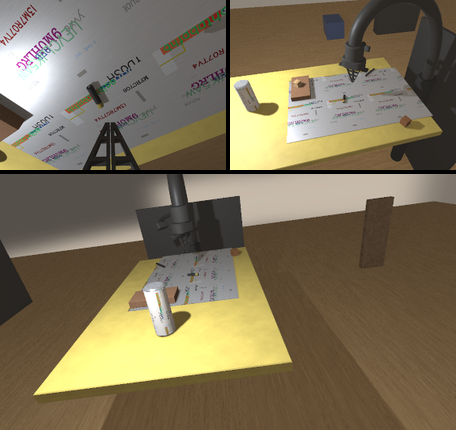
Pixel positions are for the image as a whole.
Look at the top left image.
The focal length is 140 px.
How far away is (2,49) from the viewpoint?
176 mm

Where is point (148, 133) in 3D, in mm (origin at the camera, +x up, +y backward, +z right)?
(-99, -282, 72)

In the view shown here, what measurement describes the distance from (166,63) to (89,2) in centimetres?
12.7

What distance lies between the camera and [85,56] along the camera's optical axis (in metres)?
0.184

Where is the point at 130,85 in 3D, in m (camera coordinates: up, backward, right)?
(0.000, -0.212, 0.027)

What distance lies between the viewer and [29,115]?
0.812 ft

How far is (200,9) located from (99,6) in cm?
11.6

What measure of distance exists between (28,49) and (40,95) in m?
0.079

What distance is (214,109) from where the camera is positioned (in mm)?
246

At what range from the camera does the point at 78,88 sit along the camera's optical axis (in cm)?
21.5

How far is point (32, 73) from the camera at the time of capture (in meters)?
0.197

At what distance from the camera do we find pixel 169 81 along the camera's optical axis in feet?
0.689

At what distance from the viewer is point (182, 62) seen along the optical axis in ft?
0.630

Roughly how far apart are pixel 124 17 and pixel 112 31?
0.021 m
